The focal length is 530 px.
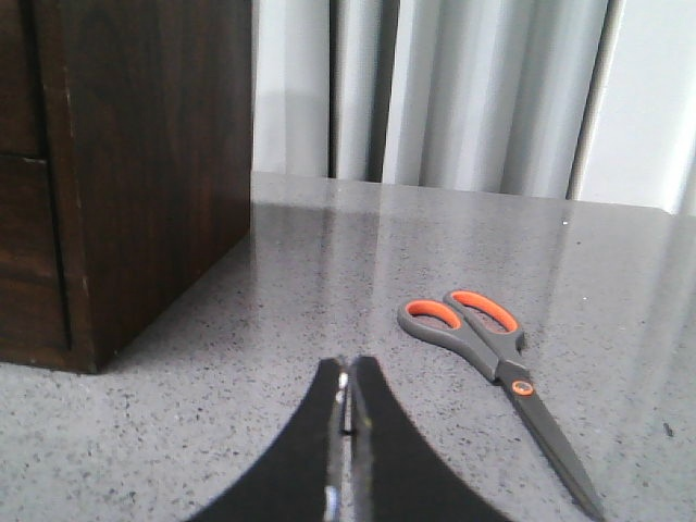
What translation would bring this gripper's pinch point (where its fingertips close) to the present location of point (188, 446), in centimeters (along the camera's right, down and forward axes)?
(-7.3, 5.6, 12.1)

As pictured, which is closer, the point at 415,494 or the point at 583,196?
the point at 415,494

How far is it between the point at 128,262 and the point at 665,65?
2.123 ft

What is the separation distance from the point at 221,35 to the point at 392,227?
0.254 metres

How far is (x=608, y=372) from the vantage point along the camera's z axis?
0.319m

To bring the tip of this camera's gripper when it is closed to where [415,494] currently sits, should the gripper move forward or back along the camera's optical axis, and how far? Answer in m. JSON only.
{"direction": "back", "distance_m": 0.051}

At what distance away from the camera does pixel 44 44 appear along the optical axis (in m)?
0.224

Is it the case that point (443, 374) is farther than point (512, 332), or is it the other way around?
point (512, 332)

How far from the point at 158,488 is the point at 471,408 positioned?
15.4 centimetres

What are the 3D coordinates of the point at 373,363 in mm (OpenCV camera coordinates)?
(4, 23, 107)

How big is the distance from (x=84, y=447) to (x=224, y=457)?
0.061 m

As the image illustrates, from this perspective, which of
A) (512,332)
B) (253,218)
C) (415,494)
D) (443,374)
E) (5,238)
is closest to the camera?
(415,494)

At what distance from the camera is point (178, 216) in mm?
351

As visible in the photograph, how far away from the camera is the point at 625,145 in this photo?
0.683 metres

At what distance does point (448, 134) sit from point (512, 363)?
480 mm

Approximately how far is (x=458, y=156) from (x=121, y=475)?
0.606 m

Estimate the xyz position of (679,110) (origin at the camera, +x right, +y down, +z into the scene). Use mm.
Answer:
(400, -170, 657)

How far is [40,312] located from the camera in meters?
0.269

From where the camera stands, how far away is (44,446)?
23.3 cm

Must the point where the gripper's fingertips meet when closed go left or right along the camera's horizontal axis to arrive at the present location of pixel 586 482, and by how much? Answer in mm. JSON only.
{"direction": "right", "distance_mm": 99}

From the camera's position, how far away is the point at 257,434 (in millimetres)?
249

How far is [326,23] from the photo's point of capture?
0.682 m

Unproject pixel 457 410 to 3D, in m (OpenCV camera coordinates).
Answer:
(0.054, 0.083, 0.276)

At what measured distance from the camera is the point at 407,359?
0.317 m

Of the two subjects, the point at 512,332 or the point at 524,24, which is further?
the point at 524,24

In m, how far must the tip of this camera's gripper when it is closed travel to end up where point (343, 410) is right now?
0.027

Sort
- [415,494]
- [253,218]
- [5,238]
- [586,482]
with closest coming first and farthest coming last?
[415,494]
[586,482]
[5,238]
[253,218]
